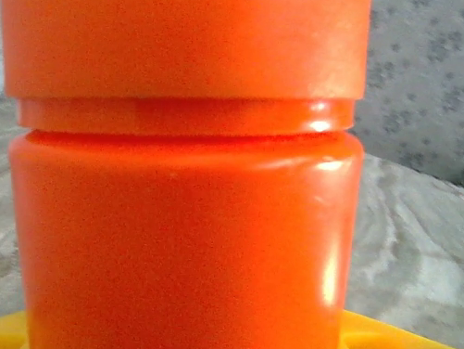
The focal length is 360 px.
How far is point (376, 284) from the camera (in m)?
0.41
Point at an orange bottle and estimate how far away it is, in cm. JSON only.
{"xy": [185, 171], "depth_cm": 4.3}
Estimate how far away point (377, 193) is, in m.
0.52
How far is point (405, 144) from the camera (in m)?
0.63
